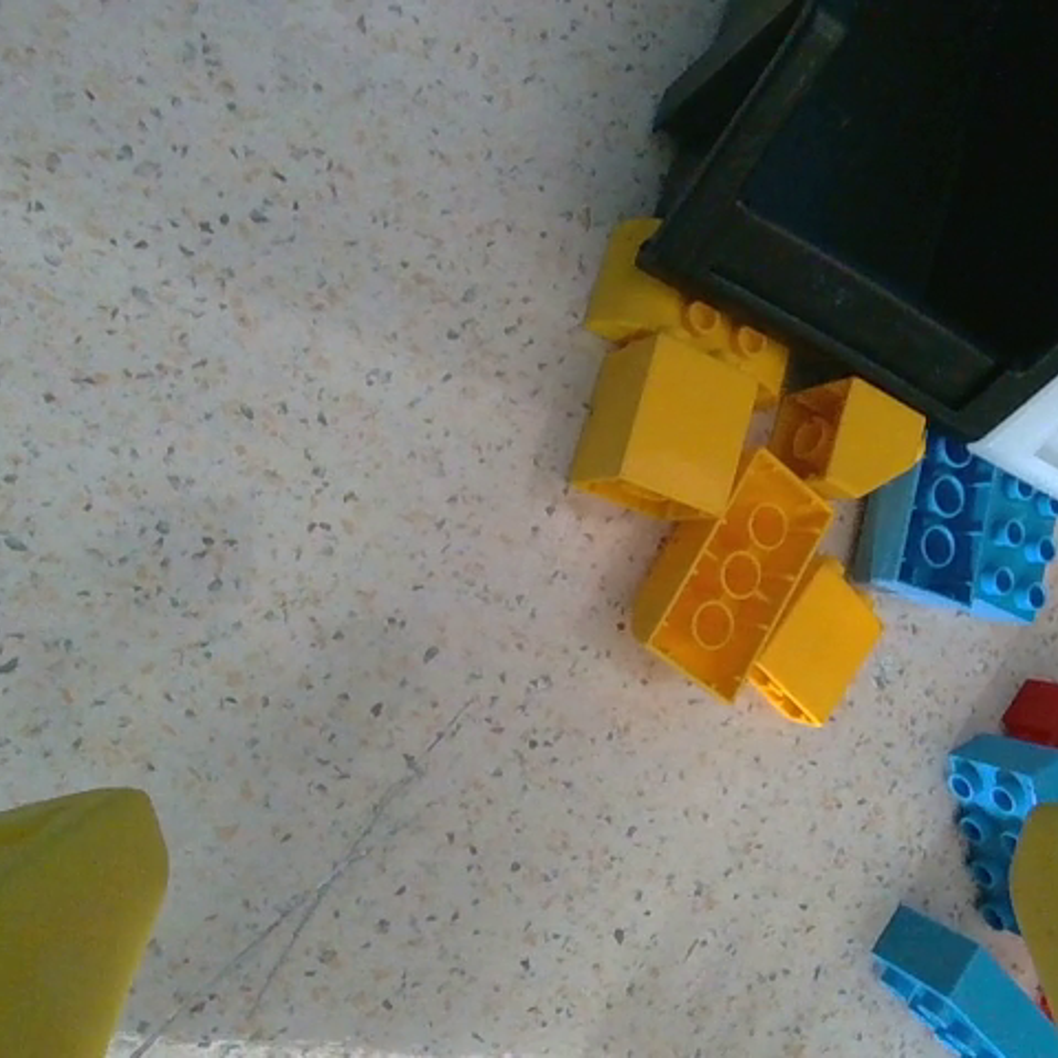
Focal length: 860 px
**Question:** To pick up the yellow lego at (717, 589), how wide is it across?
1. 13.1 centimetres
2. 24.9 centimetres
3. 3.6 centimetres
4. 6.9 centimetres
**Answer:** 3

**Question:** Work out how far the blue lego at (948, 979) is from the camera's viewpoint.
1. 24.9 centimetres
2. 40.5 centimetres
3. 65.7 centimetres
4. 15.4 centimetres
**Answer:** 1

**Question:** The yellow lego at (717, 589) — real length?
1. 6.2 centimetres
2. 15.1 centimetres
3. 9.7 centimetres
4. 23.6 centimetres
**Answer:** 1

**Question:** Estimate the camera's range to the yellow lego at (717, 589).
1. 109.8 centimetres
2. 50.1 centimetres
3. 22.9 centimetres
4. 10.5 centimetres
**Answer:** 3

